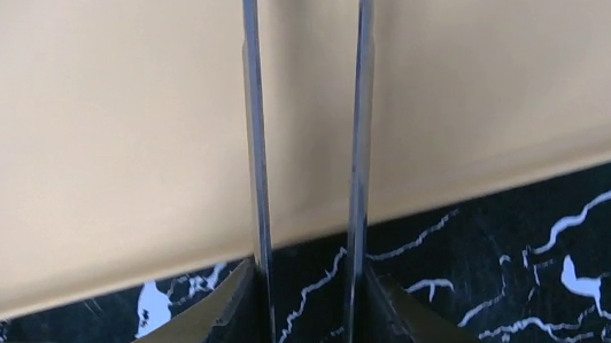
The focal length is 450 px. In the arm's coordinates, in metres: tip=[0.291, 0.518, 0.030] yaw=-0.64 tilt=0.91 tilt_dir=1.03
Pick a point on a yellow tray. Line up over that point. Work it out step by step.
Yellow tray: at (97, 160)
Where the gripper would land: (314, 269)
Error right in the image ≈ -0.081 m
Error up in the image ≈ 0.040 m
Image right, in the arm's axes = (cos(yaw), sin(yaw)) = (cos(-0.64), sin(-0.64)) = (0.802, -0.597)
Image up, in the arm's axes = (-sin(yaw), cos(yaw)) = (0.597, 0.802)
Move = error right × image right + error up × image up = -0.081 × (0.802, -0.597) + 0.040 × (0.597, 0.802) = (-0.041, 0.080) m
Goal = tip + move = (0.291, 0.518) + (-0.041, 0.080) = (0.250, 0.598) m
Distance to move = √((-0.041)² + 0.080²) = 0.090 m
Already lined up (within 0.02 m)? 0.090 ≥ 0.02, so no
